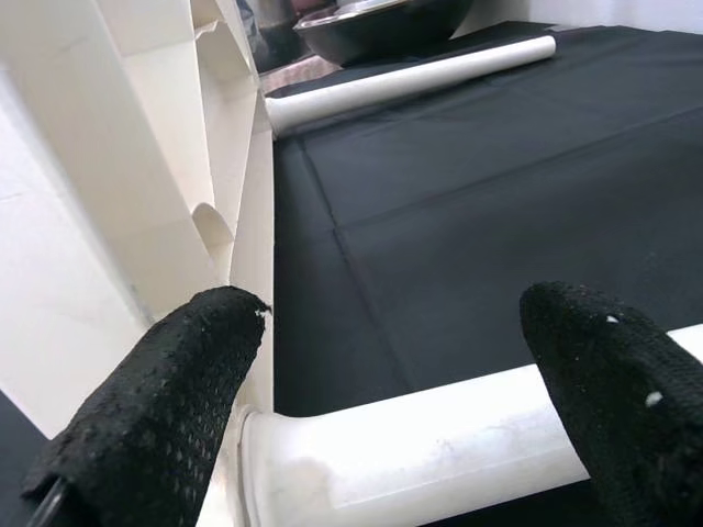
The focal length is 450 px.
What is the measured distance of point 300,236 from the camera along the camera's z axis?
35.6cm

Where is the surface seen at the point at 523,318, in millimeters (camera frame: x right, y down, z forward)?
(41, 14, 110)

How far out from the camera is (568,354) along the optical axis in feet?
0.28

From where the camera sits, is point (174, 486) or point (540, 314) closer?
point (174, 486)

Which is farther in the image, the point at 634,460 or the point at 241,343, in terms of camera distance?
the point at 241,343

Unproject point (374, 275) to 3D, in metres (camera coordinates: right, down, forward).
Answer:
(0.013, 0.008, 0.294)

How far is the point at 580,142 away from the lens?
381mm

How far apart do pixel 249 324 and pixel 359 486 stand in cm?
6.8

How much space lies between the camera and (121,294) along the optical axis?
98 millimetres

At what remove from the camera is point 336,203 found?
389mm

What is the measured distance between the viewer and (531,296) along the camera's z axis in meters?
0.10

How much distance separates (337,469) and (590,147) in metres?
0.35

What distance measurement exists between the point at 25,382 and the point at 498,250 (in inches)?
9.76

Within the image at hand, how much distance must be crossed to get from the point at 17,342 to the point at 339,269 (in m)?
0.21

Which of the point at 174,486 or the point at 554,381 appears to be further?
the point at 554,381

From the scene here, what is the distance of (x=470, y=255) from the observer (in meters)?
0.29

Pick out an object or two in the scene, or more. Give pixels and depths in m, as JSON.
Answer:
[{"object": "leg", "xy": [439, 450], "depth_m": 0.134}]

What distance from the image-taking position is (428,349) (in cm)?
22.9
